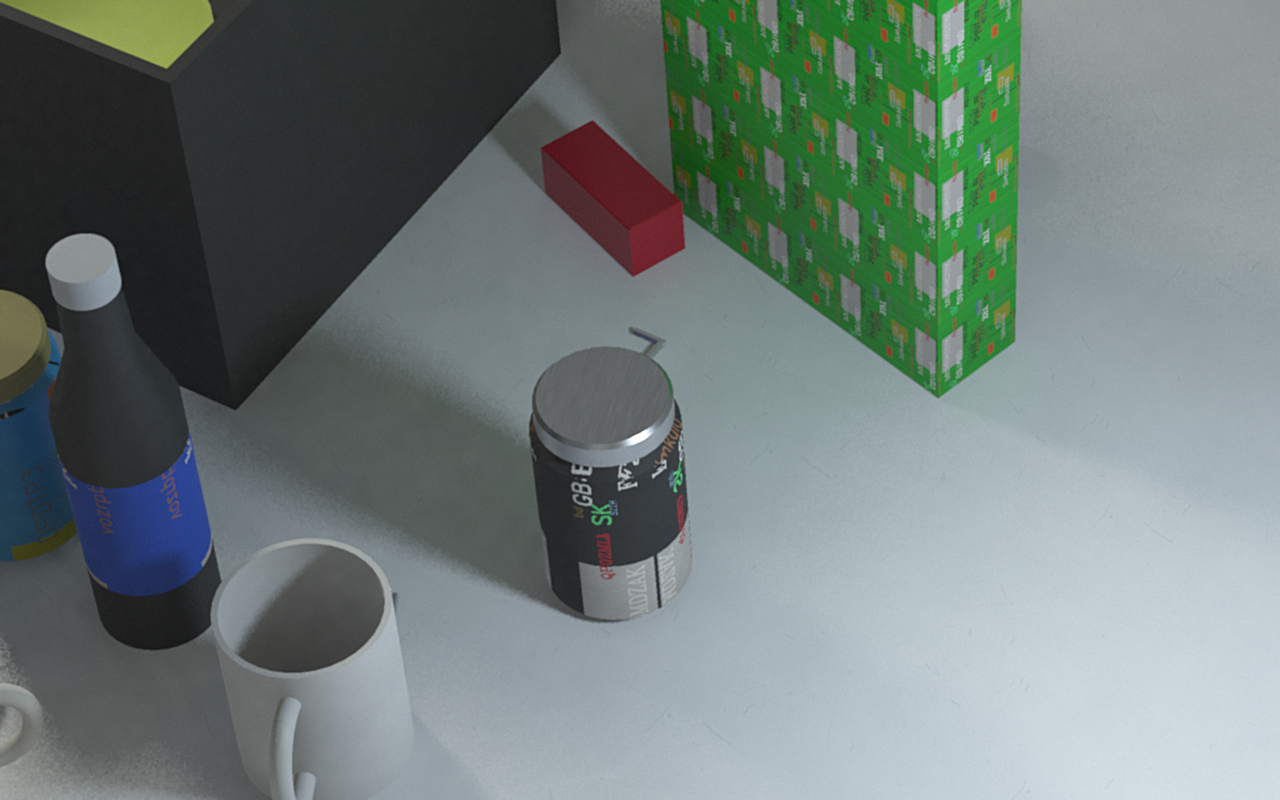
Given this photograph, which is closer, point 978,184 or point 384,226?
point 978,184

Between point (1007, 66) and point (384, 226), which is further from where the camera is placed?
point (384, 226)

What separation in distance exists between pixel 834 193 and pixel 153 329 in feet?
1.128

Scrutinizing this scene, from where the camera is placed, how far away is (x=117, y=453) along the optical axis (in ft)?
5.528

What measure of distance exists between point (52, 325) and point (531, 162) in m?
0.265

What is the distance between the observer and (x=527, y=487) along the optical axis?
6.043 feet

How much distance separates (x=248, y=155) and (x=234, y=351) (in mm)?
109

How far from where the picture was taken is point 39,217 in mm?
1868

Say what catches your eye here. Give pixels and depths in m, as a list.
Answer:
- jar (610, 483): 1.704 m
- mug (324, 710): 1.665 m

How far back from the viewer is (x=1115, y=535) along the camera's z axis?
1.799 m

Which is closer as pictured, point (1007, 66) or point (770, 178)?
point (1007, 66)

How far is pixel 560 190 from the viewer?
1.961 meters

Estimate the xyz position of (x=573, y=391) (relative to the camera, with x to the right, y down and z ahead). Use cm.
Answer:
(-3.0, -0.4, 171.5)

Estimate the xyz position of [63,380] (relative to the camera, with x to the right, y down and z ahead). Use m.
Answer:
(-0.255, -0.009, 1.679)

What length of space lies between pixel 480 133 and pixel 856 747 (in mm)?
451

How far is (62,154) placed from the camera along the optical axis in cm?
181.8

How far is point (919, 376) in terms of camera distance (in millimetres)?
1867

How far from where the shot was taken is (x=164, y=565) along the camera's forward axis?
1.745 m
